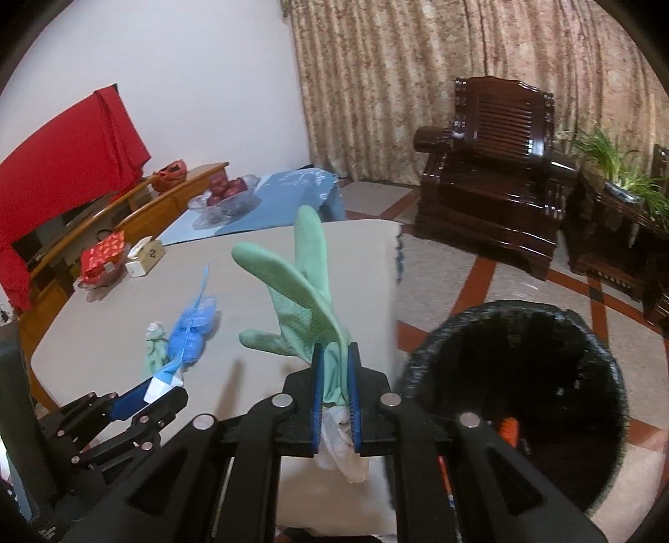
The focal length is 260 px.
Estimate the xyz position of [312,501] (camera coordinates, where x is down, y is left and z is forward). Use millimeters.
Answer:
(222, 23, 192)

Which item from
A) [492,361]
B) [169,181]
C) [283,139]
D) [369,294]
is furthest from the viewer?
[283,139]

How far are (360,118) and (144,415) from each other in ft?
8.020

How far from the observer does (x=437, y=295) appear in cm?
106.5

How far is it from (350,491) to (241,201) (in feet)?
2.579

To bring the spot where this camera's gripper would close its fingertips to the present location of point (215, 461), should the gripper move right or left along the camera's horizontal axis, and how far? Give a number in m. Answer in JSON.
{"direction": "left", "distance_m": 0.038}

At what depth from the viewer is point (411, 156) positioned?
1948 mm

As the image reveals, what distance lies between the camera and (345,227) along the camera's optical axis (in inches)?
23.51

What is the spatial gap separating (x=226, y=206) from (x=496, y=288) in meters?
1.149

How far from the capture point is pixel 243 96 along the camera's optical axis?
165.7 centimetres

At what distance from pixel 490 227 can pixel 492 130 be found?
780mm

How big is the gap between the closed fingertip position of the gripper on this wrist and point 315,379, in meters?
0.033

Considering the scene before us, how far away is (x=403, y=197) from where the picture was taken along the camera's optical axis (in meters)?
1.892

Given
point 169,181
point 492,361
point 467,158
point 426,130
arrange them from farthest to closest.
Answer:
point 467,158, point 169,181, point 426,130, point 492,361

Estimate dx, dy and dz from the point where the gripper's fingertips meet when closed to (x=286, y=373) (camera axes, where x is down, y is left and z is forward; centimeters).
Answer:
(8.2, 6.5, 19.5)

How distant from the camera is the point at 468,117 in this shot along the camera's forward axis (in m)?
1.261

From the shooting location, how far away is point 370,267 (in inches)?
18.48

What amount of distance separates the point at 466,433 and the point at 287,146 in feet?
8.693

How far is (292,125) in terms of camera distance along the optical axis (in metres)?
2.195

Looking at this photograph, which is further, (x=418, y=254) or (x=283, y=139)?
(x=283, y=139)

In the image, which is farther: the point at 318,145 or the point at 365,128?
the point at 318,145

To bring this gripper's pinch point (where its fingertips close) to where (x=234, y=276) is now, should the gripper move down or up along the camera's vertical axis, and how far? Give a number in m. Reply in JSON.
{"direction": "up", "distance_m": 0.054}

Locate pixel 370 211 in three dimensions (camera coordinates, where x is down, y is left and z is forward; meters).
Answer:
(-0.519, -0.254, 1.771)

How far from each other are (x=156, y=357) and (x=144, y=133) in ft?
5.718

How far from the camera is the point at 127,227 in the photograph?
3.416 feet

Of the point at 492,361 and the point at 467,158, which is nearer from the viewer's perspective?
the point at 492,361

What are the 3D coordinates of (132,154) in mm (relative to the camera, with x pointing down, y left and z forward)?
(-715, 1117, 944)
